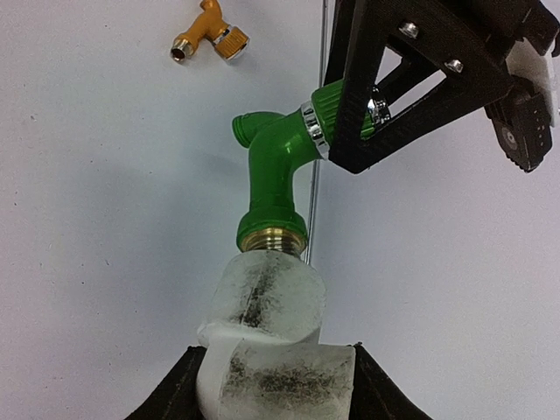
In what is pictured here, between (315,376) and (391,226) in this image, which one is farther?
(391,226)

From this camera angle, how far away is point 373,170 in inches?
19.76

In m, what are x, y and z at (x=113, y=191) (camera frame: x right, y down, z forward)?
(-0.146, -0.017, 0.248)

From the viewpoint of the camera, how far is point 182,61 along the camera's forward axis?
30.0 cm

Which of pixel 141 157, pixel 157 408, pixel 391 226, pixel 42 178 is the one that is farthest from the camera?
pixel 391 226

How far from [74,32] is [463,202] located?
533 millimetres

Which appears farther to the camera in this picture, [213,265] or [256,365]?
[213,265]

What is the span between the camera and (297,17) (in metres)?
0.482

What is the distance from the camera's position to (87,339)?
0.222 metres

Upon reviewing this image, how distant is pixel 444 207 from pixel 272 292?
427mm

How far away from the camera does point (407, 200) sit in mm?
456

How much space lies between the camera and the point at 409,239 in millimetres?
445

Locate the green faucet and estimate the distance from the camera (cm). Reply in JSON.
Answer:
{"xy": [280, 175], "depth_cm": 12.8}

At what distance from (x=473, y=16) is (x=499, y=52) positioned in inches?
0.63

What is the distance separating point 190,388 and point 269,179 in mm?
86

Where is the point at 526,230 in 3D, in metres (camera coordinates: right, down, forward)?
(0.367, 0.030, 0.331)

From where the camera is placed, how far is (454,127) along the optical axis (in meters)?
0.419

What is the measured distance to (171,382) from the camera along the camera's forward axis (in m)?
0.070
